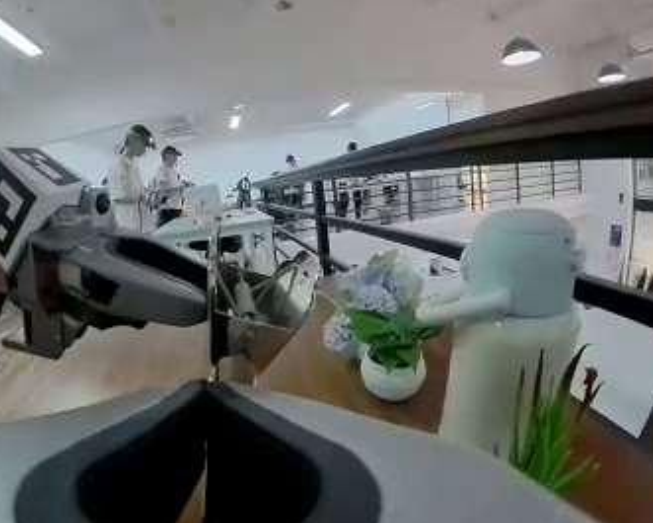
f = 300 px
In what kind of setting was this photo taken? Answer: It was taken indoors, in a bright, white-walled space with a railing.
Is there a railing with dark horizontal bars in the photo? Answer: Yes, there is.
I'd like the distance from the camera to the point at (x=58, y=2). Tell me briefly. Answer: Looks like 1.60m.
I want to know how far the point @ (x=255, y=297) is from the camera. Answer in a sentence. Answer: That's 0.13m.
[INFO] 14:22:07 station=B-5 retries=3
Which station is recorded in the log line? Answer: Station B-5.
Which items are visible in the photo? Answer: A leafy plant in a white pot, pale blue flowers, a spiky green plant, a pale rounded object with a spout-like projection, a dark railing, robotic gripper parts, ceiling lights and several people are visible.
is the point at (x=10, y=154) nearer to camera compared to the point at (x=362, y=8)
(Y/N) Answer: Y
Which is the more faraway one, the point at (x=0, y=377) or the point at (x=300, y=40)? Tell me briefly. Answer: The point at (x=300, y=40), I'd say.
